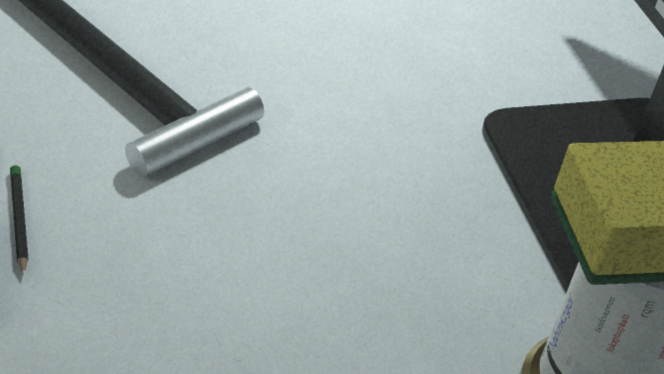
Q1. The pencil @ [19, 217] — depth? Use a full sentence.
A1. From the lens, the pencil @ [19, 217] is about 68.5 centimeters away.

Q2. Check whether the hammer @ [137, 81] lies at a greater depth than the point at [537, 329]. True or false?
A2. true

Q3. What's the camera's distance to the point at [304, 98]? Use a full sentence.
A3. The estimated depth of the point at [304, 98] from the camera is 82.3 centimeters.

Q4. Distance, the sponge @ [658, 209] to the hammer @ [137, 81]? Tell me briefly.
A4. Straight-line distance, the sponge @ [658, 209] to the hammer @ [137, 81]: 43.7 centimeters.

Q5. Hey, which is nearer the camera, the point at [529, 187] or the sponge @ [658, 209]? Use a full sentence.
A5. Looking at the point at [529, 187] and the sponge @ [658, 209], what sits nearer the lens is the sponge @ [658, 209].

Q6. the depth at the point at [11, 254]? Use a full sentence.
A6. Relative to the camera, the point at [11, 254] sits at a depth of 66.9 centimeters.

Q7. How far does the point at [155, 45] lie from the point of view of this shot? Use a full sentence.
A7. In this image, the depth of the point at [155, 45] is roughly 85.5 centimeters.

